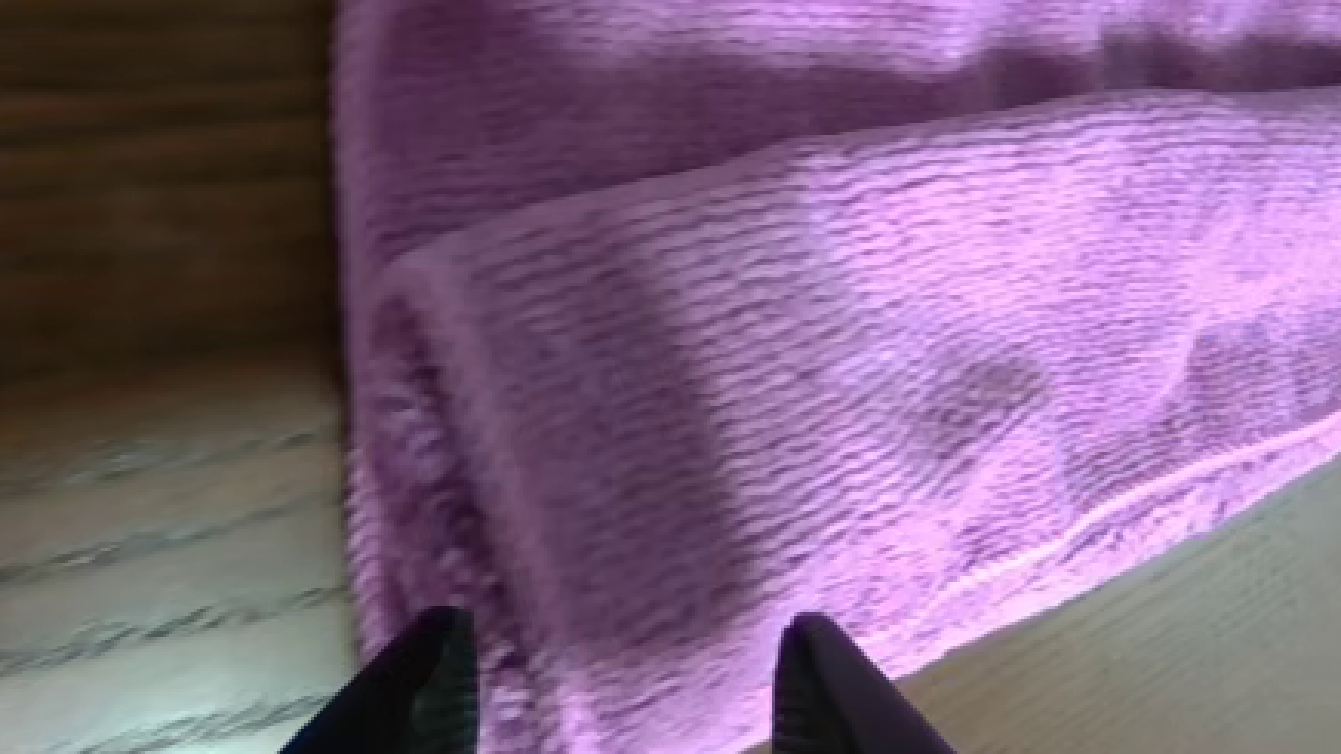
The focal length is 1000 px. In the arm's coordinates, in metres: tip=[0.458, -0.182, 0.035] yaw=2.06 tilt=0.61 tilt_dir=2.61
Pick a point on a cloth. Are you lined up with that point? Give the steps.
Cloth: pixel (847, 340)
Spot straight below the gripper: (549, 607)
Error right in the image ≈ 0.044 m
Error up in the image ≈ 0.025 m
Image right, in the arm's axes = (cos(yaw), sin(yaw)) = (cos(2.06), sin(2.06)) = (-0.470, 0.883)
Image up, in the arm's axes = (-sin(yaw), cos(yaw)) = (-0.883, -0.470)
Move = error right × image right + error up × image up = 0.044 × (-0.470, 0.883) + 0.025 × (-0.883, -0.470) = (-0.043, 0.027) m
Target = tip + move = (0.458, -0.182) + (-0.043, 0.027) = (0.415, -0.155) m
Length of the move = √((-0.043)² + 0.027²) = 0.051 m
Lined up (within 0.02 m)? 0.051 ≥ 0.02, so no
